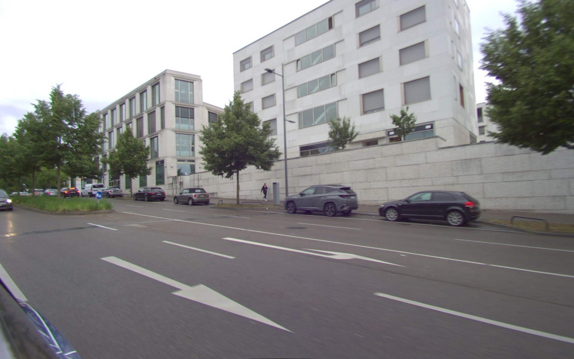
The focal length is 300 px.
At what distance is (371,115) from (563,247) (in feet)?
68.5

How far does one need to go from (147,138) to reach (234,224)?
40066 mm

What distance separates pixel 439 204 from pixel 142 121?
47.7 m

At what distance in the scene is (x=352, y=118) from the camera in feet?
93.9

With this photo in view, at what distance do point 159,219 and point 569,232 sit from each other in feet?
52.3

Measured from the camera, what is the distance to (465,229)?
454 inches

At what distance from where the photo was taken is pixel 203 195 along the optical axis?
2509 cm

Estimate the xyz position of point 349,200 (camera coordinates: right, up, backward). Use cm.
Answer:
(348, -112, -1547)

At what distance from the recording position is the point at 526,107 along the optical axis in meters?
9.78

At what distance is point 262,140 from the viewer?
21.9 meters

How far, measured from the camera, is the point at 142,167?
33940 mm

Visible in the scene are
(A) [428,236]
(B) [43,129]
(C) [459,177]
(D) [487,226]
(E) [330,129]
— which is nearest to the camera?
(A) [428,236]

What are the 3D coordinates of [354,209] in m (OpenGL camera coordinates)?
(3.78, -1.58, -15.73)

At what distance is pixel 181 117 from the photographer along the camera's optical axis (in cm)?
4421

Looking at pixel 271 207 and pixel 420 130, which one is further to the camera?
pixel 420 130

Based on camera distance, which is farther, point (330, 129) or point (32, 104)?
point (330, 129)

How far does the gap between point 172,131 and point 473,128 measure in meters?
37.5

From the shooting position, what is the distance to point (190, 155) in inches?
1765

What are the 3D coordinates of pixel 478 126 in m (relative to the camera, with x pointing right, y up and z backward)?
(21.12, 5.40, -32.17)

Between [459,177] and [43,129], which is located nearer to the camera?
[459,177]

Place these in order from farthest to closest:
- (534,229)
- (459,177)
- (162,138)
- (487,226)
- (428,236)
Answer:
(162,138)
(459,177)
(487,226)
(534,229)
(428,236)

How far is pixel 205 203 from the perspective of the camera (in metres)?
25.3

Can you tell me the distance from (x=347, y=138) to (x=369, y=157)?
2800 mm
